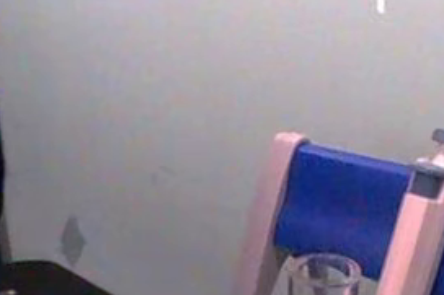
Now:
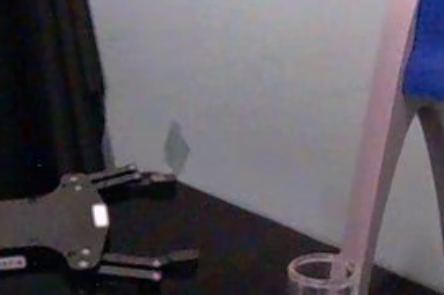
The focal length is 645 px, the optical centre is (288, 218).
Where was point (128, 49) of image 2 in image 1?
[30, 141]
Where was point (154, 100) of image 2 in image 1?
[53, 193]
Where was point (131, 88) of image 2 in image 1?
[31, 178]
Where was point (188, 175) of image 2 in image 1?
[82, 266]
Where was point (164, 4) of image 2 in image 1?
[68, 103]
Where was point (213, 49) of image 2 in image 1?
[113, 153]
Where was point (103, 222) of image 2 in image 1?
out of view
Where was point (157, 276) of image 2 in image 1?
out of view
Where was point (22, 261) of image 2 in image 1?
out of view
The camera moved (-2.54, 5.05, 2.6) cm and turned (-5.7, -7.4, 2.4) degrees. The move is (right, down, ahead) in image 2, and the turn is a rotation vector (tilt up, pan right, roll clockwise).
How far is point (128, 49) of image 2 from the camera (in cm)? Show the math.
Match in image 1: (30, 141)
Lens distortion: small
With the camera's turn undone = (30, 141) rotated by (5.7, 7.4, -2.4) degrees = (115, 89)
Shift in y = 89 - 49 = 40 px
Pixels from centre = 89 - 218 = -129 px
Depth = (focal length * move down - pixels from centre * move ahead) / shift = (645 * 5.05 - (-129) * 2.6) / 40 = (3257.25 - (-335.4)) / 40 = 3592.65 / 40 = 89.8 cm
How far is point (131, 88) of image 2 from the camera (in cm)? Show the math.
Match in image 1: (31, 178)
Lens distortion: small
With the camera's turn undone = (31, 178) rotated by (5.7, 7.4, -2.4) degrees = (119, 125)
Shift in y = 125 - 88 = 37 px
Pixels from centre = 125 - 218 = -93 px
Depth = (focal length * move down - pixels from centre * move ahead) / shift = (645 * 5.05 - (-93) * 2.6) / 37 = (3257.25 - (-241.8)) / 37 = 3499.05 / 37 = 94.6 cm
